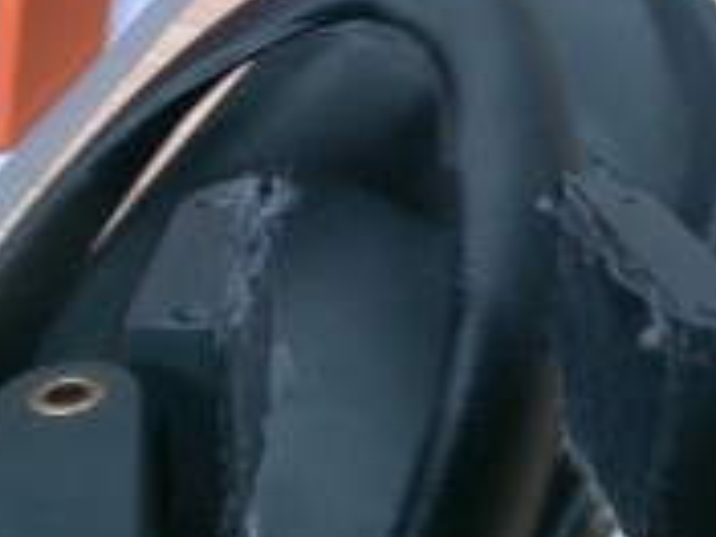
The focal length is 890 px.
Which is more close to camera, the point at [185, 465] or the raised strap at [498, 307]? The point at [185, 465]
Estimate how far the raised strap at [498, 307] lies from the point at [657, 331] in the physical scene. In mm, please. 23 mm
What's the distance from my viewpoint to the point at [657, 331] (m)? 0.076 m
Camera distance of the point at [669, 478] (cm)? 7.7 cm
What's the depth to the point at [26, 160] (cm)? 20.5 cm
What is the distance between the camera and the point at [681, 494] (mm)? 77 mm
